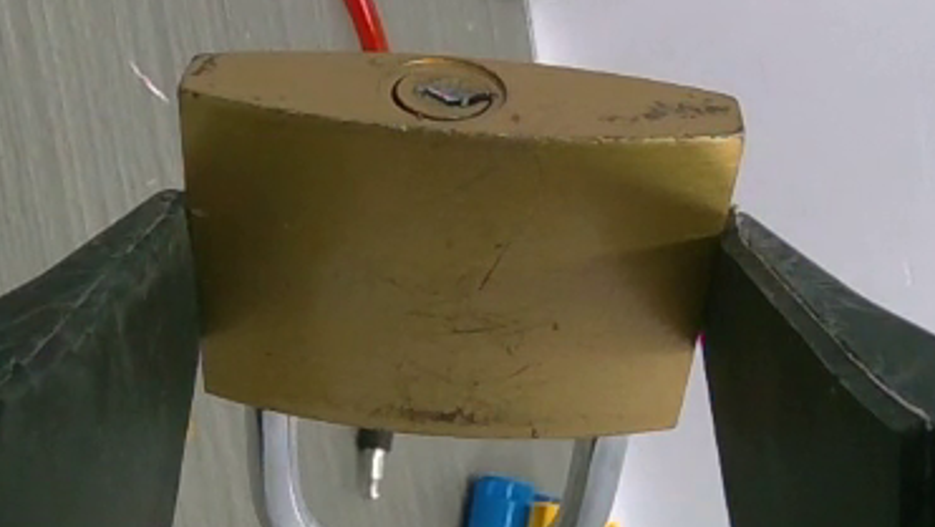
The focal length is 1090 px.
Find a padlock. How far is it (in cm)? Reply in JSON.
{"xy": [459, 250], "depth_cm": 13.1}
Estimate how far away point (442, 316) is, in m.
0.135
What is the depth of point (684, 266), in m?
0.135
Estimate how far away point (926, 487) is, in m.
0.074
